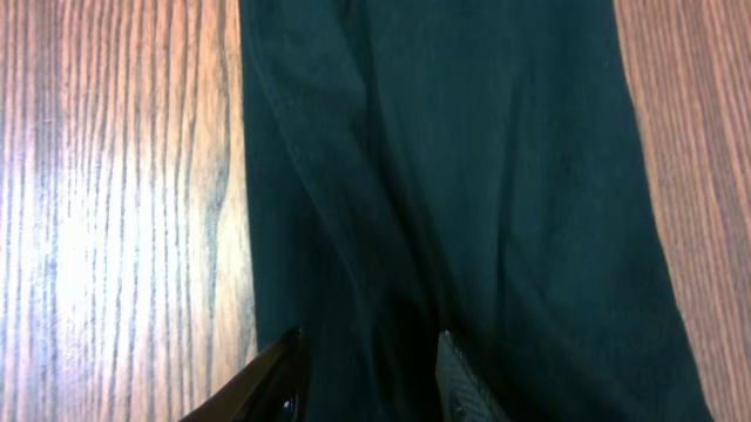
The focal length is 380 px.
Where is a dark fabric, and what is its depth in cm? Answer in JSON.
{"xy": [450, 194], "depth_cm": 15.6}
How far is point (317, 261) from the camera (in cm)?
15.0
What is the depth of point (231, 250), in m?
0.15
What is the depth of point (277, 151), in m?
0.15
